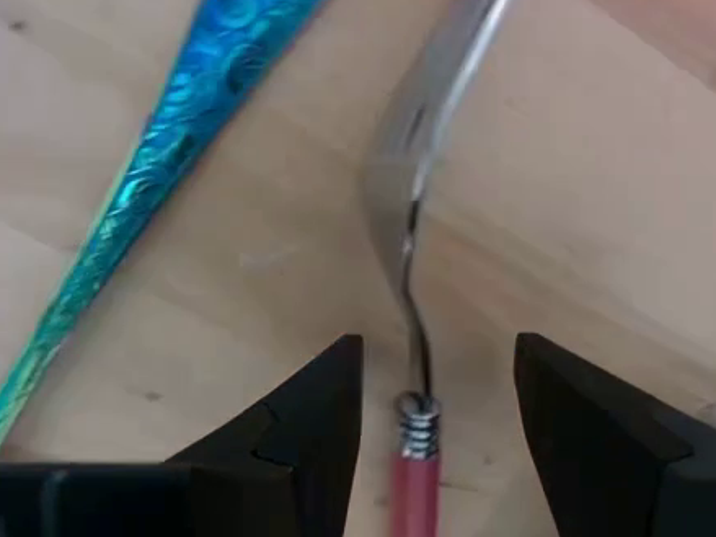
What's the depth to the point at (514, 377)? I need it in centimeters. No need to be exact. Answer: 11
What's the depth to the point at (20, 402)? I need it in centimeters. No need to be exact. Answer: 11
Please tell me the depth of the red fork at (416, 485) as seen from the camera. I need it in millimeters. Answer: 111
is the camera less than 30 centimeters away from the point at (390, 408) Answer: Yes
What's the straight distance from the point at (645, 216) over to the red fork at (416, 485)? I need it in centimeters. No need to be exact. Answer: 7
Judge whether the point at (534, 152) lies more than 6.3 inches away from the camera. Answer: No
